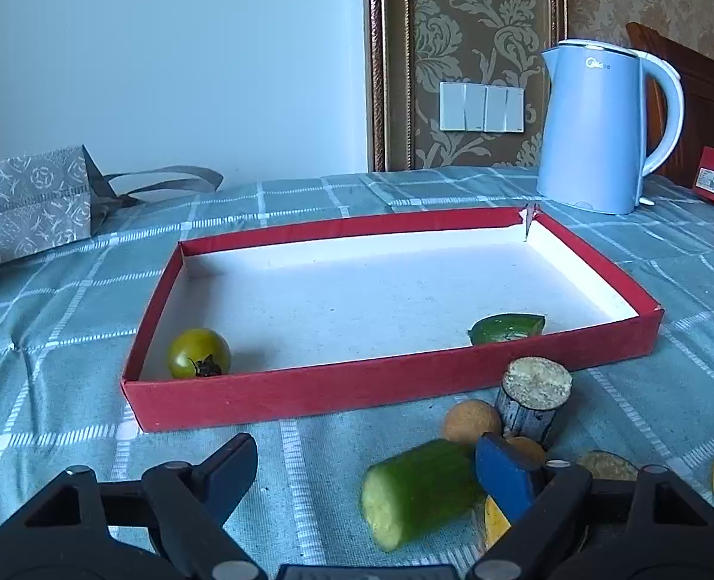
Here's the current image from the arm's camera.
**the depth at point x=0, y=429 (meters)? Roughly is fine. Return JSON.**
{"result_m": 0.20}

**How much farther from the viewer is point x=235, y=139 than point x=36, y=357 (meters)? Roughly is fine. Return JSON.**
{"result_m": 0.44}

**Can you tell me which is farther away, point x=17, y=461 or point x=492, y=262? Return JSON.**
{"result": "point x=492, y=262"}

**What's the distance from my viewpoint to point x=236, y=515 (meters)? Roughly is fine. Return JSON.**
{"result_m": 0.16}

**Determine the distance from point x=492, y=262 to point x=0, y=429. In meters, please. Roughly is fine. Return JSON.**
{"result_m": 0.38}

